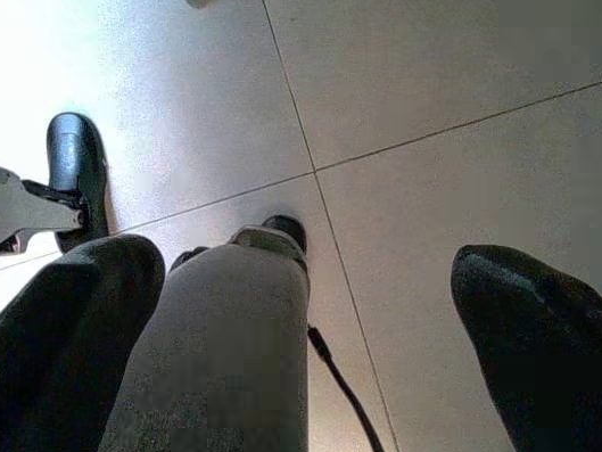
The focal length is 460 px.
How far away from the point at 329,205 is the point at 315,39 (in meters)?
0.204

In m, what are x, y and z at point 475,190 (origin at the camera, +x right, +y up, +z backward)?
(0.218, 0.045, -0.589)

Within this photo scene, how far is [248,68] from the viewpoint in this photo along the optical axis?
22.24 inches

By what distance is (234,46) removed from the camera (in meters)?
0.561

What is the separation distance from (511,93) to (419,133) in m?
0.121

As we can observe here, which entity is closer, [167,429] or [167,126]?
[167,429]

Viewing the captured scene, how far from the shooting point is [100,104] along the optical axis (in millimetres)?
570

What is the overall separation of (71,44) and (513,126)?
55.9 centimetres

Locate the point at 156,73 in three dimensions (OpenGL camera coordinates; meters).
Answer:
(-0.180, 0.190, -0.565)

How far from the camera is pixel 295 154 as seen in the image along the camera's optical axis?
0.580 m

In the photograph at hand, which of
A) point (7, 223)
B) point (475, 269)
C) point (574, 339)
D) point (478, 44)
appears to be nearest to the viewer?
point (574, 339)

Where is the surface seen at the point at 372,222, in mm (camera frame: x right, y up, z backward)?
(91, 4, -593)

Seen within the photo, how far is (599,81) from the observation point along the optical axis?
1.889 ft

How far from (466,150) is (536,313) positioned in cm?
54.4

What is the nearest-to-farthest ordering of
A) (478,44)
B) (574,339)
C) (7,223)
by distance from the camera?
(574,339)
(7,223)
(478,44)

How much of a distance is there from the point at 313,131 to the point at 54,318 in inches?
20.91

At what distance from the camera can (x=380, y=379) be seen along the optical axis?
2.051 ft

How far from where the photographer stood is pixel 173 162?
0.581m

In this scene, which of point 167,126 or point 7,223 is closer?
point 7,223

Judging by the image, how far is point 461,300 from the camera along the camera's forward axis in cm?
10.1

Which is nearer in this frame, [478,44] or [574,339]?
[574,339]

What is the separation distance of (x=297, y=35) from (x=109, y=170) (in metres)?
0.291

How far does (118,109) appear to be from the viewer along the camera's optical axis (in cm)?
57.1
